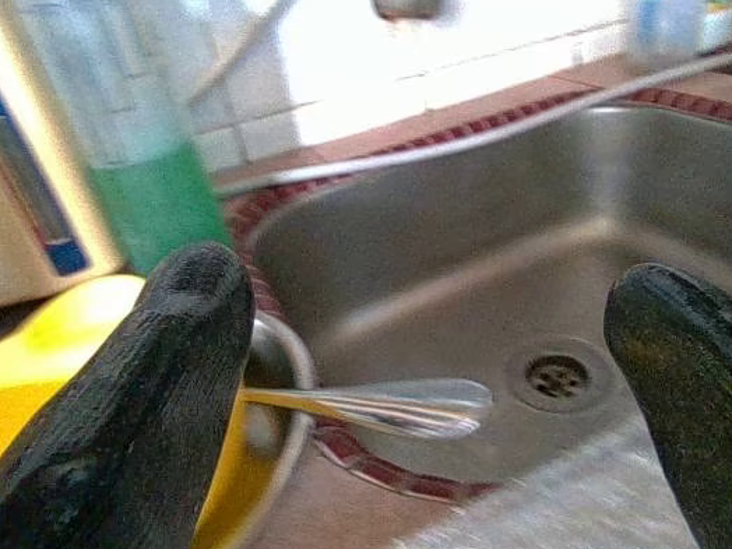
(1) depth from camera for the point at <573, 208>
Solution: ~557 millimetres.
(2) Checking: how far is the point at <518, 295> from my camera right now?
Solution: ~528 millimetres.
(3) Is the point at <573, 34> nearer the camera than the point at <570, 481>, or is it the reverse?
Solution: The point at <570, 481>.
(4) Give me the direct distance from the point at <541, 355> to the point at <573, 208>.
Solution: ~174 millimetres.
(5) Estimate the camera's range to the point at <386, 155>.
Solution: ~469 millimetres.
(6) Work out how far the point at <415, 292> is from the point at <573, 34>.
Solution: ~332 millimetres.
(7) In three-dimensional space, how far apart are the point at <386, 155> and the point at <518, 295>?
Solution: ~184 millimetres.
